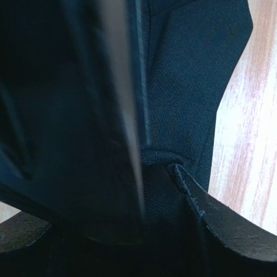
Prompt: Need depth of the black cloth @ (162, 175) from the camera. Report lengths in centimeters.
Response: 14.6

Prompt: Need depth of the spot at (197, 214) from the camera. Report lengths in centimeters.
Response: 9.2

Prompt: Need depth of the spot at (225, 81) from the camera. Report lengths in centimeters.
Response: 15.7

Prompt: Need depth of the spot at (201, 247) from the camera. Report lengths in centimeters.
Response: 8.1

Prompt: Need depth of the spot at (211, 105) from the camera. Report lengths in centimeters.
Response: 15.5

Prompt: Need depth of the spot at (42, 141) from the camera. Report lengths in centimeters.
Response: 6.1

